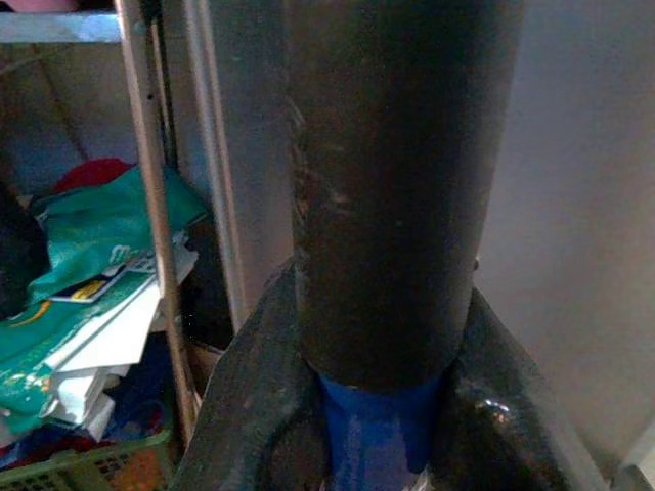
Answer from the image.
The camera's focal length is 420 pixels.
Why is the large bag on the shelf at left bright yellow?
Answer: The large bag on the left is actually green, not bright yellow.
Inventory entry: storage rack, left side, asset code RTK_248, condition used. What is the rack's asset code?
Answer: The rack's asset code is RTK_248.
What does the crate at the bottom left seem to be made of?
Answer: The crate seems to be made of plastic.
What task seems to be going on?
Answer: The gripper seems to be holding or reaching for a blue object, though the exact task isn't clear.
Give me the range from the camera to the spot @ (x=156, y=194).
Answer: approx. 43.7 centimeters
